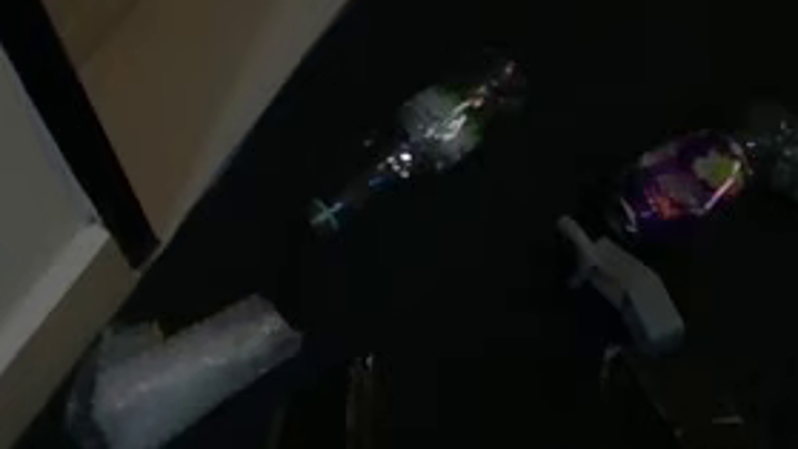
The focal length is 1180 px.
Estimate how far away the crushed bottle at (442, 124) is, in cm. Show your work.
Actual span ~ 19.6 cm
Opposite edges: (310, 213), (520, 73)
Span in the image = sqrt((520 - 310)**2 + (213 - 73)**2) = 252 px
Depth = focal length * actual span / span in the image = 1180 * 19.6 / 252 = 91.8 cm
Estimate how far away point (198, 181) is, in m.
0.926
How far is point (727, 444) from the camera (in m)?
0.102
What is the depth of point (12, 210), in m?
0.714
